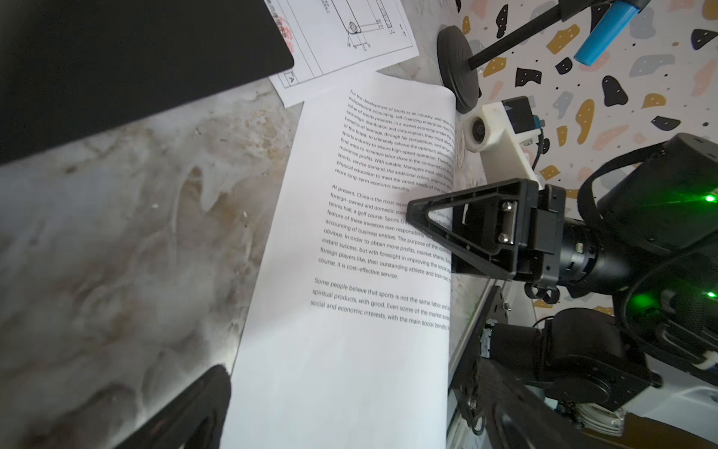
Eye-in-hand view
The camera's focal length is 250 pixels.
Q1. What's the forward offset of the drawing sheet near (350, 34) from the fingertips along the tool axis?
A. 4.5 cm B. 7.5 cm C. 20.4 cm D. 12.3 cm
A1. C

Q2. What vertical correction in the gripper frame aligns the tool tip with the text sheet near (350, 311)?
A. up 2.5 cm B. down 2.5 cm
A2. B

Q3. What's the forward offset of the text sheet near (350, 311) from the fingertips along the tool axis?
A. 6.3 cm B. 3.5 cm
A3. A

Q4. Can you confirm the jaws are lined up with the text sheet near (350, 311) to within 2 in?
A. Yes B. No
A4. A

